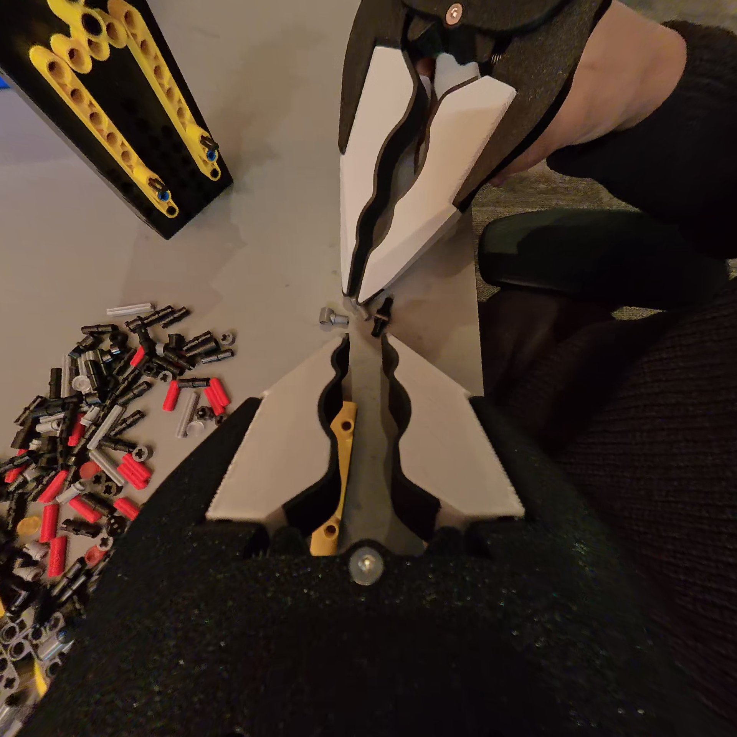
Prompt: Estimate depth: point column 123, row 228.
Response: 0.187 m

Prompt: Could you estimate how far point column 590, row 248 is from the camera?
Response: 0.285 m

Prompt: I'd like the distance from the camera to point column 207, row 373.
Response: 0.167 m

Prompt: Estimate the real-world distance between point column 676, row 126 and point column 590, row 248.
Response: 0.122 m

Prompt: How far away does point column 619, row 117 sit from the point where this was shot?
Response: 0.157 m

